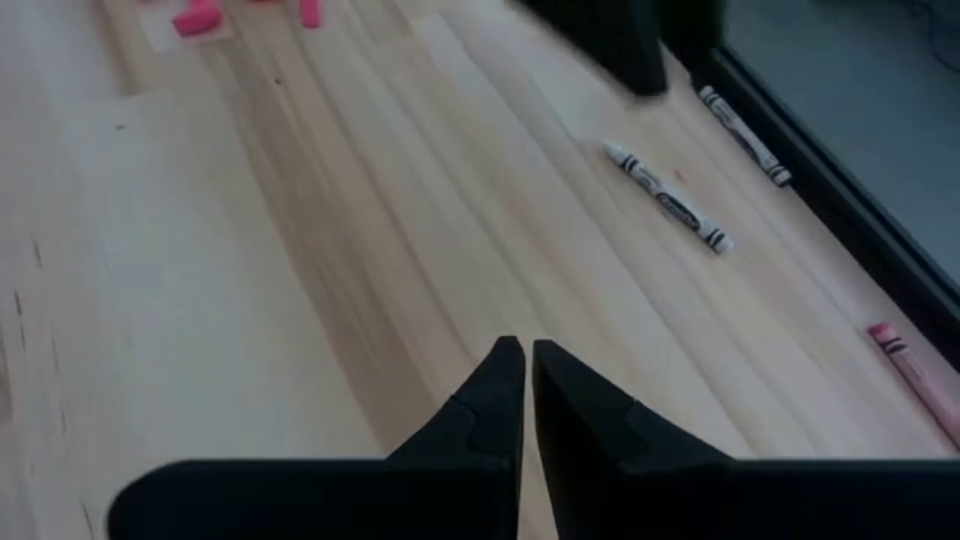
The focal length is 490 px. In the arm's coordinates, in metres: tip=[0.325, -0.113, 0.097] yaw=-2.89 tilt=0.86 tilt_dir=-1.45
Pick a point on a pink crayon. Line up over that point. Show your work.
Pink crayon: at (897, 354)
Where the gripper would land: (474, 437)
Offset right in the picture ≈ 0.217 m
Offset up in the picture ≈ 0.046 m
Picture right, in the arm's axes = (cos(yaw), sin(yaw)) = (cos(-2.89), sin(-2.89)) = (-0.969, -0.249)
Picture up, in the arm's axes = (-sin(yaw), cos(yaw)) = (0.249, -0.969)
Move = offset right × picture right + offset up × picture up = 0.217 × (-0.969, -0.249) + 0.046 × (0.249, -0.969) = (-0.199, -0.099) m
Target = tip + move = (0.325, -0.113) + (-0.199, -0.099) = (0.126, -0.212) m
Distance to move = √((-0.199)² + (-0.099)²) = 0.222 m
Lined up before moving (within 0.02 m)? 0.222 ≥ 0.02, so no
